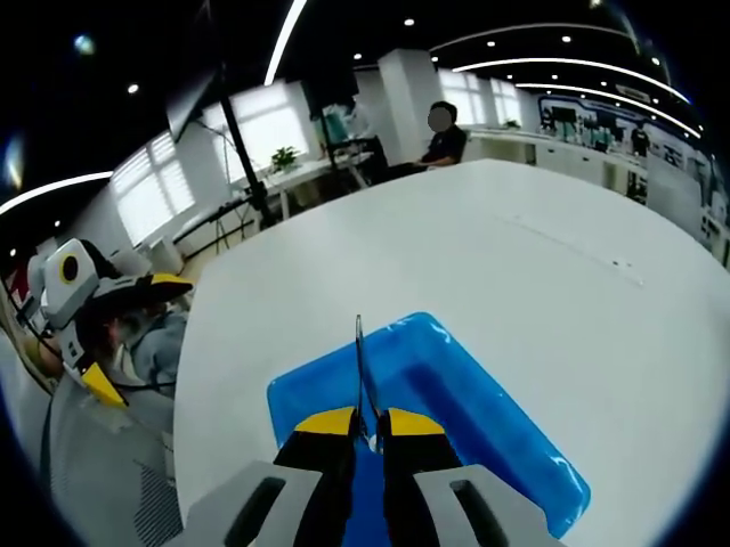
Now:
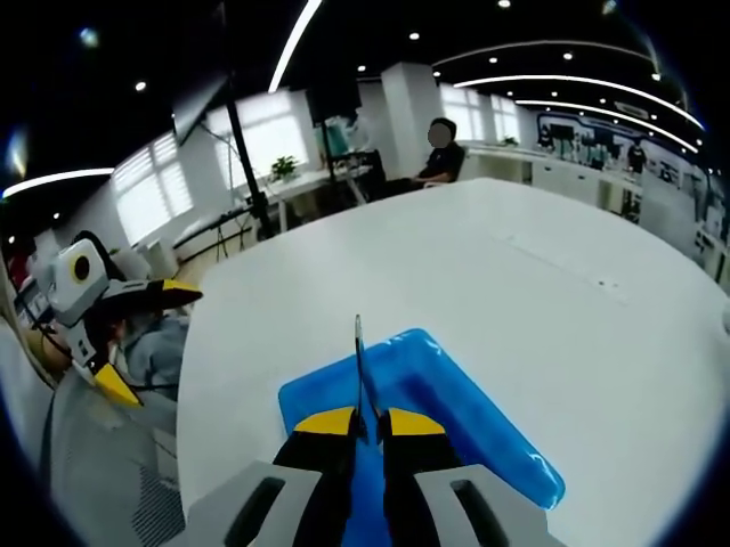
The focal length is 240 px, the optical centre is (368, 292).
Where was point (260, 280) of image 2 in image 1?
[259, 270]
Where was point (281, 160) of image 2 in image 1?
[280, 151]
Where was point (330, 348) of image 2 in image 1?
[330, 336]
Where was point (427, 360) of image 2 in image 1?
[433, 347]
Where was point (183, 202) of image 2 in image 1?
[184, 199]
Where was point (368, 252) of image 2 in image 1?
[370, 236]
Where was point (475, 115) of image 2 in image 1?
[475, 99]
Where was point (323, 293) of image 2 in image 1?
[323, 279]
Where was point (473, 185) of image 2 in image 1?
[477, 166]
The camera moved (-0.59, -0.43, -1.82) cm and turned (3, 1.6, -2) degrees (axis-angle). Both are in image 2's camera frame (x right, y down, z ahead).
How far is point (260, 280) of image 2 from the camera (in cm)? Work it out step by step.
Same point in image 1: (259, 270)
Lens distortion: too large to triangulate
Depth ≈ 43.6 cm
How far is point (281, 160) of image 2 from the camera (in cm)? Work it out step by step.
Same point in image 1: (280, 151)
Lens distortion: too large to triangulate
Depth ≈ 248.4 cm
